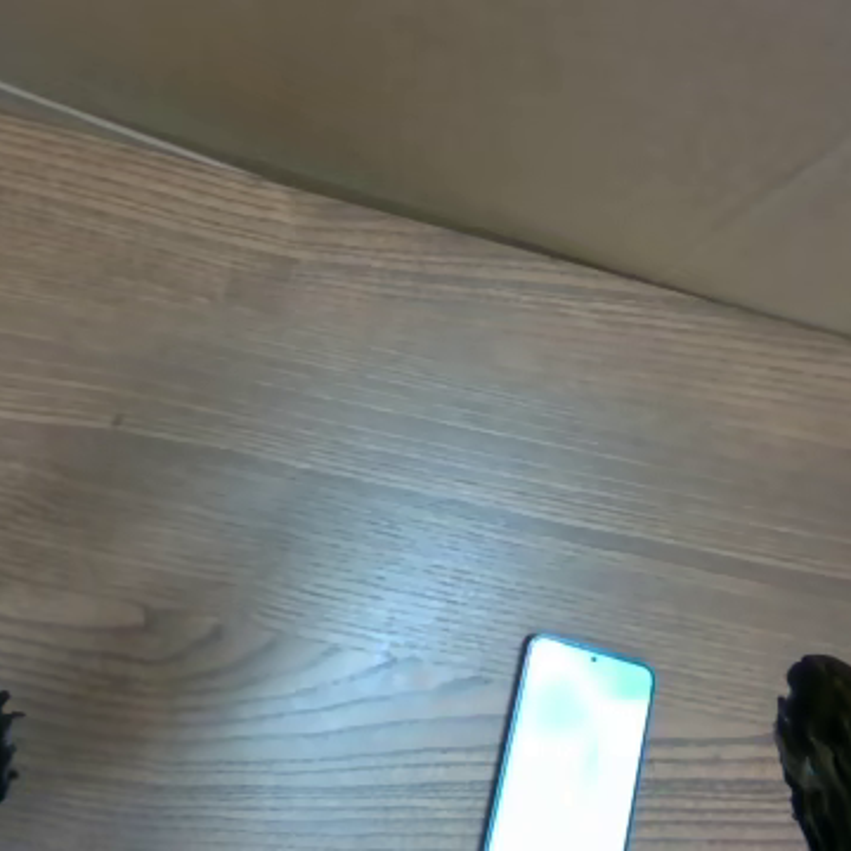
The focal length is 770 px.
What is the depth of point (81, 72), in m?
0.401
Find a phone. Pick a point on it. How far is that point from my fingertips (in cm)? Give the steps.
Where the fingertips would meet: pixel (364, 699), depth: about 9.5 cm
Phone: pixel (573, 752), depth: about 40.7 cm
Ahead = object depth - fingertip depth = 40.7 - 9.5 = 31.2 cm
Right of the fingertips: about 10.8 cm
Down from the fingertips: about 14.0 cm
Straight-line distance = sqrt(ahead^2 + right^2 + down^2) = sqrt(31.2^2 + 10.8^2 + 14.0^2) = 35.9 cm
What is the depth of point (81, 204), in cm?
43.3
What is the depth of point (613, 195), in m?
0.404
